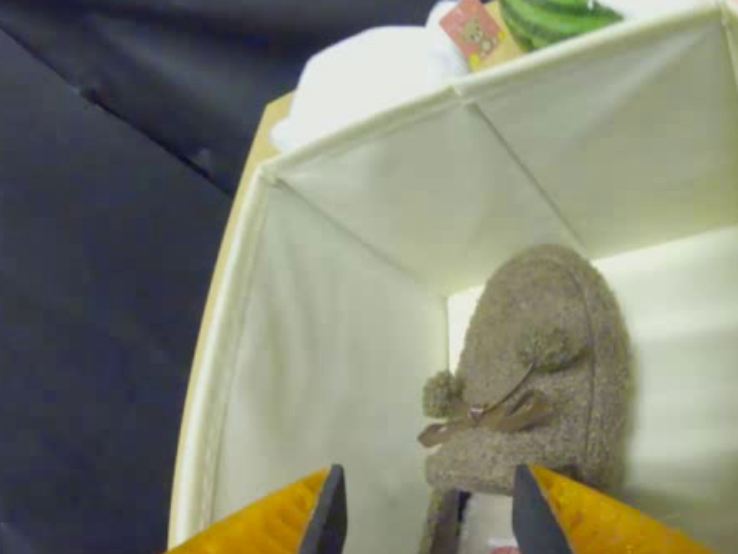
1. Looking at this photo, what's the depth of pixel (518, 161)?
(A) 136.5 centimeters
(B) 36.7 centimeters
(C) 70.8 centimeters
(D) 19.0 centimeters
(D)
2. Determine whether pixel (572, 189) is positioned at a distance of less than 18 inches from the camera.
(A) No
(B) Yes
(B)
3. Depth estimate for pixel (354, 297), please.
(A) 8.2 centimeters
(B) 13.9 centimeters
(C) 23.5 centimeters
(C)
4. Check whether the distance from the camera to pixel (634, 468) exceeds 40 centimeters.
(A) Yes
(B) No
(B)
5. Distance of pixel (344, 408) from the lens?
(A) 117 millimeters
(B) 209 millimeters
(B)
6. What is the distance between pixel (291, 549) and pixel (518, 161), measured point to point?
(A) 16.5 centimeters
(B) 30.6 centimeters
(A)
